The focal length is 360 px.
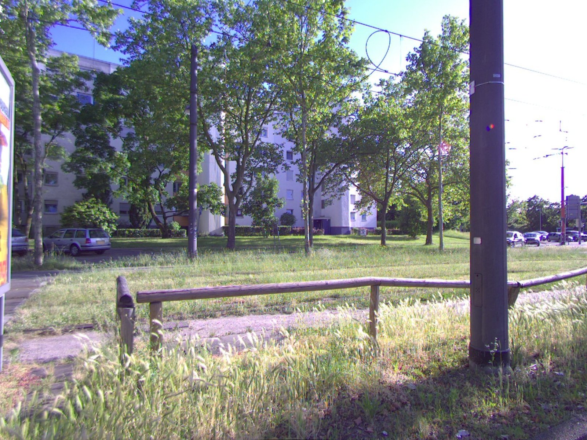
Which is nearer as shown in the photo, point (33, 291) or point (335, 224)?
point (33, 291)

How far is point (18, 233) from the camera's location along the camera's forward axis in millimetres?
13812

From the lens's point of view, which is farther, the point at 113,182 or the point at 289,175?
the point at 289,175

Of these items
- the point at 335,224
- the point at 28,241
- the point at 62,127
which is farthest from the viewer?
the point at 335,224

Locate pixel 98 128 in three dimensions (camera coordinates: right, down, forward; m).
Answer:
(-15.12, -6.79, 28.20)

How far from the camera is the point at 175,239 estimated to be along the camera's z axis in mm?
29571

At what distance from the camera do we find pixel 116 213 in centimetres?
3637

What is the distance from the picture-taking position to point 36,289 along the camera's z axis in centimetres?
764

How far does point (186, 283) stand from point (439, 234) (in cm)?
1675

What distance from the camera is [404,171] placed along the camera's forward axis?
3467cm

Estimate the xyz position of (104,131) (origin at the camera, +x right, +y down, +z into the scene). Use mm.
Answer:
(-17307, -7769, 33201)

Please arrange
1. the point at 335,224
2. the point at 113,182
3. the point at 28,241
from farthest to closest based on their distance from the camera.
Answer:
the point at 335,224
the point at 113,182
the point at 28,241

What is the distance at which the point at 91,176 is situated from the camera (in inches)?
1086

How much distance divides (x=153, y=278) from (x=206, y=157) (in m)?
34.3

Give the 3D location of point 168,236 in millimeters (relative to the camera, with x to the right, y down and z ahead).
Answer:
(-11092, 1408, 32081)

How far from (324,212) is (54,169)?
3451cm

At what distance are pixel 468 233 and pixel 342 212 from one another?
5028 cm

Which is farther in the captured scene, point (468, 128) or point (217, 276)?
point (217, 276)

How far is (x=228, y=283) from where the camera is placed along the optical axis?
8741mm

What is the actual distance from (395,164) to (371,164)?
5683mm

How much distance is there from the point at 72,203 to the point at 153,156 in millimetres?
13519

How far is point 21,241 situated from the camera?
1385 centimetres

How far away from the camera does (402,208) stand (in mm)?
50547
